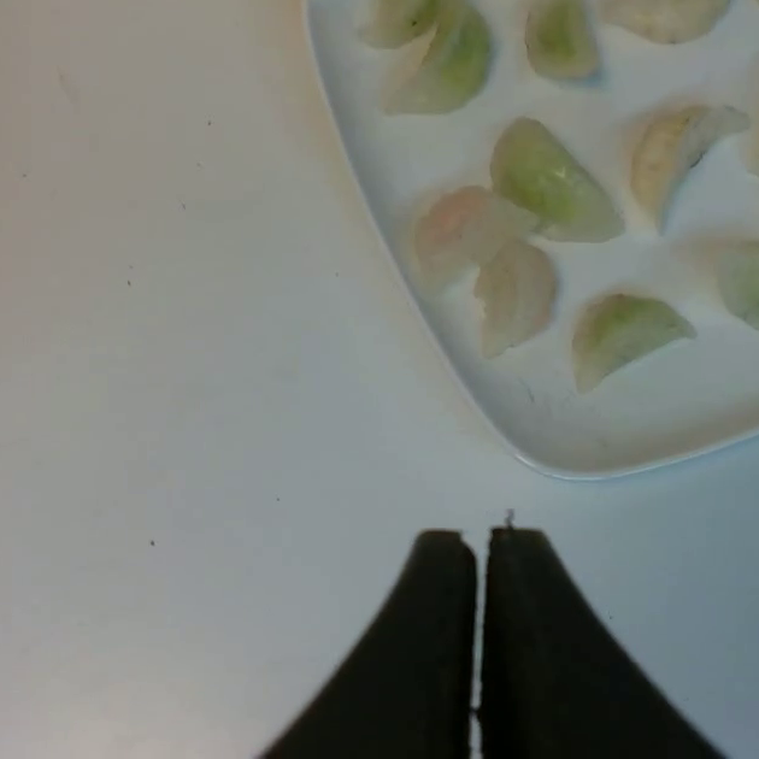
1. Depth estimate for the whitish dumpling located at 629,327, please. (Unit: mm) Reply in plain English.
The range from the camera to the whitish dumpling located at 629,327 is 385 mm.
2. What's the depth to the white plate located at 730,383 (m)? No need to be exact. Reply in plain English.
The estimated depth of the white plate located at 730,383 from the camera is 0.39 m.
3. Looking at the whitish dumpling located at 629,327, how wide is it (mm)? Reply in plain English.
The physical width of the whitish dumpling located at 629,327 comes out to 26 mm.
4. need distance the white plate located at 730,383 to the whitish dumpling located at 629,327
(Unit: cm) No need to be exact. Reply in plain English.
A string stretched from the white plate located at 730,383 to the whitish dumpling located at 629,327 would measure 4 cm.
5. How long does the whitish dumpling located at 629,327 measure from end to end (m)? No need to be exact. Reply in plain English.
The real-world length of the whitish dumpling located at 629,327 comes to approximately 0.04 m.
